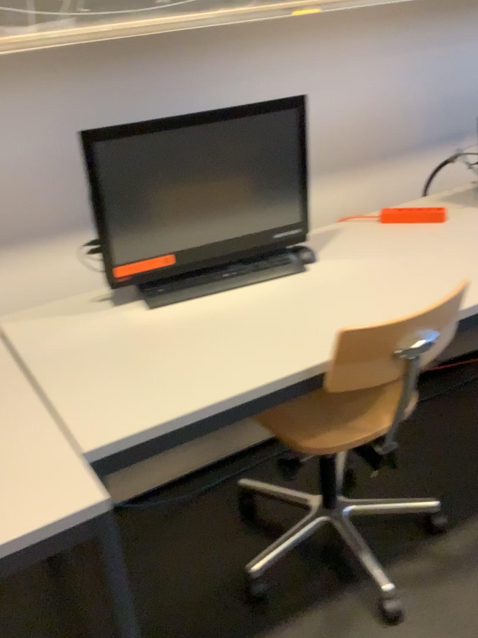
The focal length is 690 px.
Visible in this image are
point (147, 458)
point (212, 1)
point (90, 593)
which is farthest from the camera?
point (147, 458)

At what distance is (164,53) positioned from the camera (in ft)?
6.37

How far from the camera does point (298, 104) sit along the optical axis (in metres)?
1.77

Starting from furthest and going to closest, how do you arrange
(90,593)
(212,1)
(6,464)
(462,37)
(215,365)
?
(462,37) → (90,593) → (212,1) → (215,365) → (6,464)

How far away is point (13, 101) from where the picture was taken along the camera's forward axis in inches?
70.5

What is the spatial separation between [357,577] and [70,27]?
1531 millimetres

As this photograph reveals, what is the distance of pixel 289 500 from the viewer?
6.74 feet

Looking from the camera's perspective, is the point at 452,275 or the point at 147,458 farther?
the point at 147,458

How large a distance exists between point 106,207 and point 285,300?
0.49 m

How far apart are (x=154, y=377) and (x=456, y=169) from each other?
1635 millimetres

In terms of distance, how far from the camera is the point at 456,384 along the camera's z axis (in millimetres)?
2594

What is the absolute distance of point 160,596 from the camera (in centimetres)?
181

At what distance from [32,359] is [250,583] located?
0.84 meters

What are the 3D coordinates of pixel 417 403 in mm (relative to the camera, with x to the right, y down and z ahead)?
(650, 308, 2503)

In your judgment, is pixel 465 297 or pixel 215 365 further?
pixel 465 297

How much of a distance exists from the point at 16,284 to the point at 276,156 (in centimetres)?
82

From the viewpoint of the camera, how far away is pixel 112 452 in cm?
123

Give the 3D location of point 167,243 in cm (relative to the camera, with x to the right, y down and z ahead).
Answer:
(-18, -19, 175)

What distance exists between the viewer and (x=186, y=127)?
5.42 feet

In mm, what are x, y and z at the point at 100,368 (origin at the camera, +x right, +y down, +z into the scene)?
(-294, 104, 1451)

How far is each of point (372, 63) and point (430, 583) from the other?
1.63 m

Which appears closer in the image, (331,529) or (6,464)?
(6,464)

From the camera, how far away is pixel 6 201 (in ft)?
6.14
